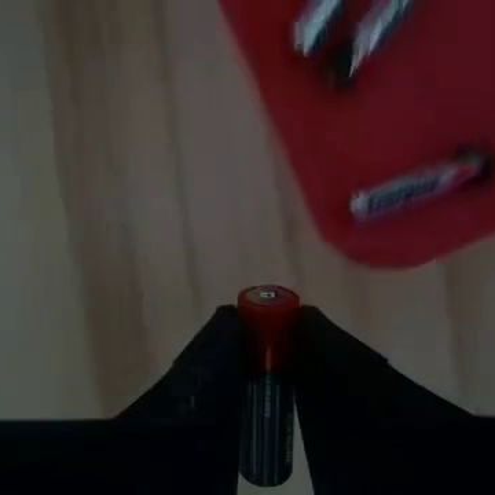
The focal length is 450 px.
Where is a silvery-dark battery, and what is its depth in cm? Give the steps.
Pixel: (382, 200)
Edges: (351, 208), (493, 158)
Span in pixels = √((493 − 351)² + (208 − 158)²) = 151 px
Real span ≈ 5.3 cm
Depth = focal length × real span / span in pixels = 450 × 5.3 / 151 = 15.8 cm
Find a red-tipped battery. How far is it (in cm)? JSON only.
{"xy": [268, 303], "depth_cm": 9.6}
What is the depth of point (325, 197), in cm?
17.0
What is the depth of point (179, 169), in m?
0.178
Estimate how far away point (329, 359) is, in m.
0.075
